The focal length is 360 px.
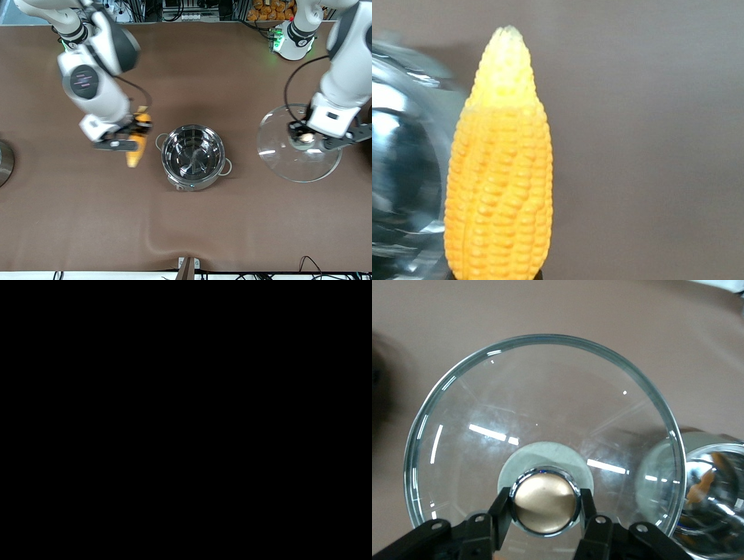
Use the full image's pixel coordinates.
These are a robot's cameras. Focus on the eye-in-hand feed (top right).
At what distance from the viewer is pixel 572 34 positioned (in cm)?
39.1

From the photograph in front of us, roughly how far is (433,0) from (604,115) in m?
0.23

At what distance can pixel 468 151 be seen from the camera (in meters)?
0.15

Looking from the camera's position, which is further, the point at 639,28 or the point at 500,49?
the point at 639,28

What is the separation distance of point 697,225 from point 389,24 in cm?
41.9

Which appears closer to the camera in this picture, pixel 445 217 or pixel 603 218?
pixel 445 217

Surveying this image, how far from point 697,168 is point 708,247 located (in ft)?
0.32

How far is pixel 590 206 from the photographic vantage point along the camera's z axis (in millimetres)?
418

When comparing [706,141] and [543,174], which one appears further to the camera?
[706,141]

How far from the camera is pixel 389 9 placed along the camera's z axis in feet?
1.25

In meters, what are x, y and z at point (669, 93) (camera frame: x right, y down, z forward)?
(0.119, -0.050, 0.402)

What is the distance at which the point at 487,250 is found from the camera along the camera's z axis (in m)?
0.15

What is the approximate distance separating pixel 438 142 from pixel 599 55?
20.1cm

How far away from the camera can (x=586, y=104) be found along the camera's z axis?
0.40 metres

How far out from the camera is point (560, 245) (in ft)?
1.39

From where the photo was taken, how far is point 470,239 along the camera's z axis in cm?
14.8

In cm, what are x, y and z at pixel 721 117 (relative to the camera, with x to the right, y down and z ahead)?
(17.6, -2.3, 40.7)

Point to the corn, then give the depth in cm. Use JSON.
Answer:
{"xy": [496, 204], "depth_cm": 14.8}
